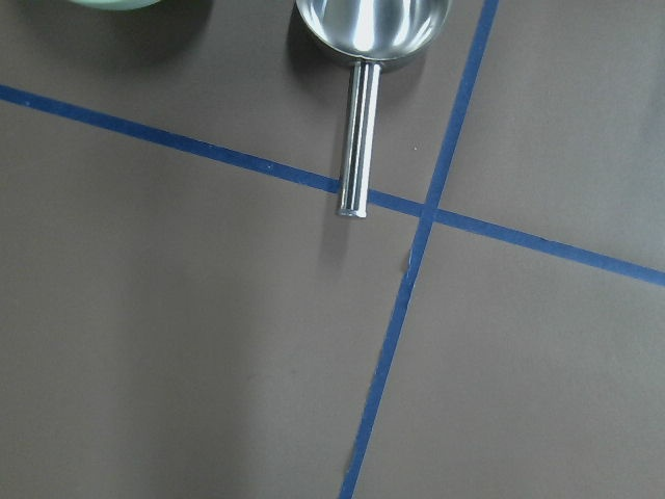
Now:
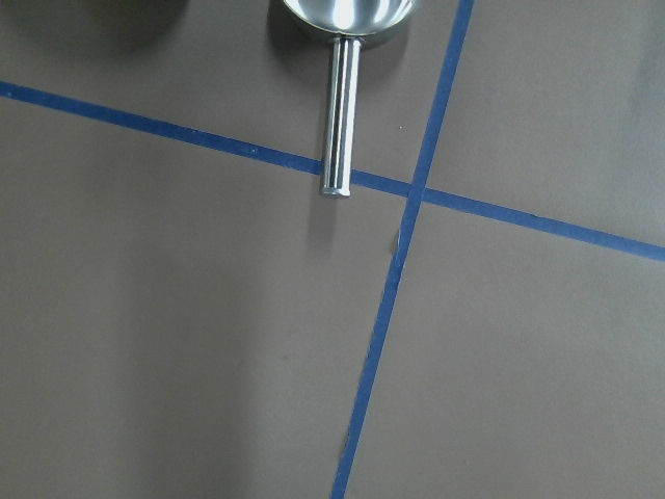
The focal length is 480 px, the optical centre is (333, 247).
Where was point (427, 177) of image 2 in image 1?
[440, 198]
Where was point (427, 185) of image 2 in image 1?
[439, 206]
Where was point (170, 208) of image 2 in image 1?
[185, 221]
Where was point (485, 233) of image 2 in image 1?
[495, 255]
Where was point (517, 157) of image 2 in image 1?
[529, 181]
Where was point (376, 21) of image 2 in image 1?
[396, 44]
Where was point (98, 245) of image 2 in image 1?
[111, 256]
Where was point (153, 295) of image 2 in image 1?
[164, 307]
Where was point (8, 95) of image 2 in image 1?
[27, 104]
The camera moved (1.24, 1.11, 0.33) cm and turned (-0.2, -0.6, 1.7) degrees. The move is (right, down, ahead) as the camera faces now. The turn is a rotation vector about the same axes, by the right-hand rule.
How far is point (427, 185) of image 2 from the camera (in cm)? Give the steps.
Same point in image 1: (439, 206)
Lens distortion: small
Corrected for the turn = (439, 206) rotated by (0.2, 0.6, -1.7) degrees = (443, 201)
Parallax in x = 443 - 427 = 16 px
Pixels from centre = 443 - 333 = 110 px
Depth = (focal length · move right - pixels from centre · move ahead) / parallax = (480 · 1.24 - 110 · 0.33) / 16 = (595.2 - 36.3) / 16 = 558.9 / 16 = 34.9 cm
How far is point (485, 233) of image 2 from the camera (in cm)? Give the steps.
Same point in image 1: (495, 255)
Lens distortion: small
Corrected for the turn = (495, 255) rotated by (0.2, 0.6, -1.7) degrees = (501, 248)
Parallax in x = 501 - 485 = 16 px
Pixels from centre = 501 - 333 = 168 px
Depth = (focal length · move right - pixels from centre · move ahead) / parallax = (480 · 1.24 - 168 · 0.33) / 16 = (595.2 - 55.44) / 16 = 539.76 / 16 = 33.7 cm
